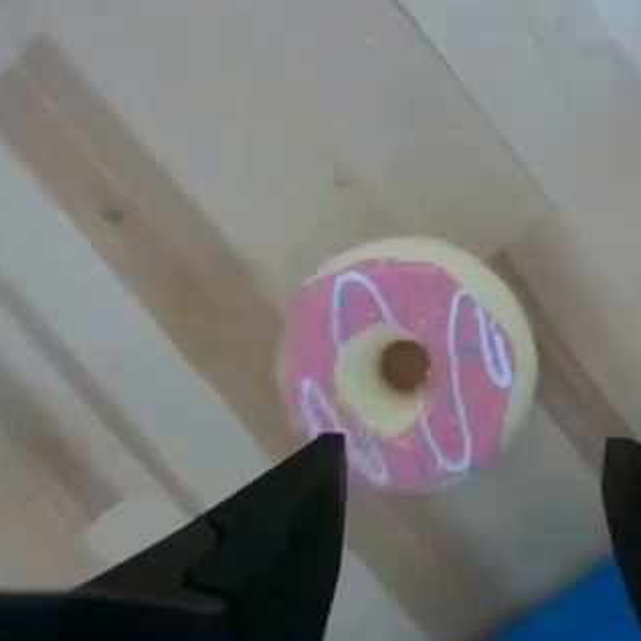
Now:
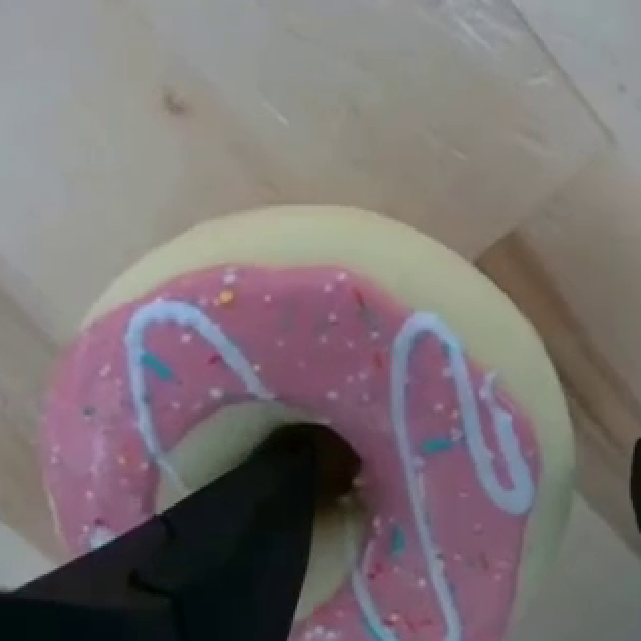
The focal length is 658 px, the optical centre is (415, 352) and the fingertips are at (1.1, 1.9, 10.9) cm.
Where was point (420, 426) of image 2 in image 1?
[460, 340]
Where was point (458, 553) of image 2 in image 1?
[473, 407]
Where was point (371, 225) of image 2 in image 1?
[443, 245]
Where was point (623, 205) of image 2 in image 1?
[562, 242]
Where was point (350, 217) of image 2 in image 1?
[435, 241]
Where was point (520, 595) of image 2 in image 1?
[497, 430]
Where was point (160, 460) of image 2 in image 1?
[340, 345]
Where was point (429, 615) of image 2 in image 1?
[457, 440]
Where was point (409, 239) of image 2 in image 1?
[460, 253]
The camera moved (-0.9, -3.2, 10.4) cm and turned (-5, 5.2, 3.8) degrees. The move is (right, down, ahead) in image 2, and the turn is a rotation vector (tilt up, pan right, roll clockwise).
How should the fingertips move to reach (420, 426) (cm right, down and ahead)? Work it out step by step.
In image 1: (460, 340)
Lens distortion: small
With the camera's turn undone = (460, 340) rotated by (5, -5.2, -3.8) degrees = (397, 281)
Disparity in y = 281 - 426 = -145 px
Pixels from centre = 281 - 352 = -71 px
Depth = (focal length · move down - pixels from centre · move ahead) / disparity = (658 · (-3.2) - (-71) · 10.4) / (-145) = (-2105.6 - (-738.4)) / (-145) = -1367.2 / (-145) = 9.4 cm
Right of the camera = (x - centre x) · depth / focal length = (420 - 415) · 9.4 / 658 = 0.1 cm
Down from the camera = (y - centre y) · depth / focal length = (426 - 352) · 9.4 / 658 = 1.1 cm
From the fingertips = (right, down, depth) - fingertips = (0.1, 1.1, 9.4) - (1.1, 1.9, 10.9) = (-1.0, -0.8, -1.5) cm
Would the fingertips close on that exact spot? maybe
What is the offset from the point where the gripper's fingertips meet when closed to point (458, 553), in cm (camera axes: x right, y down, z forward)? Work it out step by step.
In image 1: (473, 407)
Lens distortion: small
With the camera's turn undone = (473, 407) rotated by (5, -5.2, -3.8) degrees = (415, 347)
Disparity in y = 347 - 553 = -206 px
Pixels from centre = 347 - 352 = -5 px
Depth = (focal length · move down - pixels from centre · move ahead) / disparity = (658 · (-3.2) - (-5) · 10.4) / (-206) = (-2105.6 - (-52)) / (-206) = -2053.6 / (-206) = 10.0 cm
Right of the camera = (x - centre x) · depth / focal length = (458 - 415) · 10.0 / 658 = 0.7 cm
Down from the camera = (y - centre y) · depth / focal length = (553 - 352) · 10.0 / 658 = 3.1 cm
From the fingertips = (right, down, depth) - fingertips = (0.7, 3.1, 10.0) - (1.1, 1.9, 10.9) = (-0.4, 1.2, -0.9) cm
Would the fingertips close on that exact spot? yes
